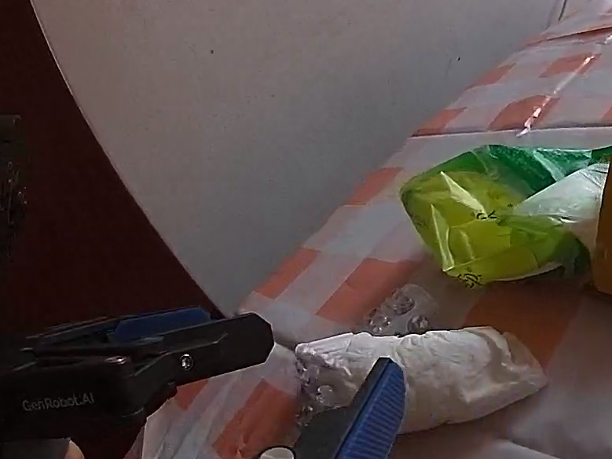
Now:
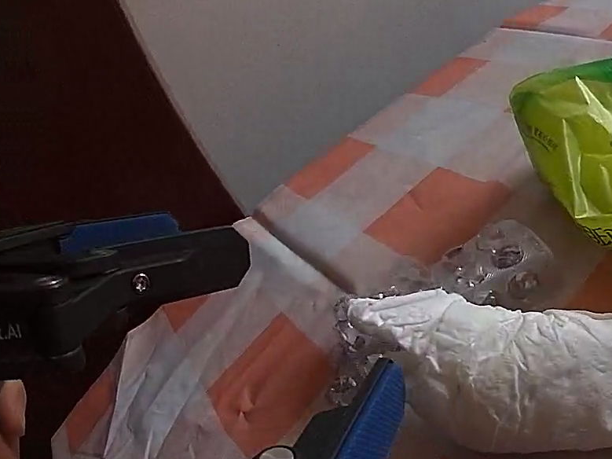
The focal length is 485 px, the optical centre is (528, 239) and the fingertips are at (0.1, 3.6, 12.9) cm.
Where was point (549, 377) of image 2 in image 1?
[420, 370]
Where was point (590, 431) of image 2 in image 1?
[454, 404]
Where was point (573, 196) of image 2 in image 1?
[442, 257]
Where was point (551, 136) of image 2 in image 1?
[425, 218]
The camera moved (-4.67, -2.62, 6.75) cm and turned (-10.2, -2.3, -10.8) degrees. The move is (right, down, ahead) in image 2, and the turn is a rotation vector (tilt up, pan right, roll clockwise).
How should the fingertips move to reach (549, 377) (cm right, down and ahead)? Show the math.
In image 1: (420, 370)
Lens distortion: small
Without the rotation = (420, 370) rotated by (10.2, 2.3, 10.8) degrees = (429, 261)
Parallax in x = 429 − 549 = -120 px
Pixels from centre = 429 − 528 = -99 px
Depth = (focal length × move right − pixels from centre × move ahead) / parallax = (485 × (-4.67) − (-99) × 6.75) / (-120) = (-2264.95 − (-668.25)) / (-120) = -1596.7 / (-120) = 13.3 cm
Right of the camera = (x − centre x) × depth / focal length = (549 − 528) × 13.3 / 485 = 0.6 cm
Down from the camera = (y − centre y) × depth / focal length = (377 − 239) × 13.3 / 485 = 3.8 cm
Offset = (right, down, depth) − fingertips = (0.6, 3.8, 13.3) − (0.1, 3.6, 12.9) = (0.5, 0.2, 0.4) cm
Is that point where the fingertips would close? yes
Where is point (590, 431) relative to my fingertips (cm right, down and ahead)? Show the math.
In image 1: (454, 404)
Lens distortion: large, but it has little effect on this depth
Without the rotation = (454, 404) rotated by (10.2, 2.3, 10.8) degrees = (456, 298)
Parallax in x = 456 − 590 = -134 px
Pixels from centre = 456 − 528 = -72 px
Depth = (focal length × move right − pixels from centre × move ahead) / parallax = (485 × (-4.67) − (-72) × 6.75) / (-134) = (-2264.95 − (-486)) / (-134) = -1778.95 / (-134) = 13.3 cm
Right of the camera ≈ 1.8 cm
Down from the camera ≈ 5.6 cm
Offset = (right, down, depth) − fingertips = (1.8, 5.6, 13.3) − (0.1, 3.6, 12.9) = (1.7, 2.0, 0.4) cm
Is that point where the fingertips would close? no
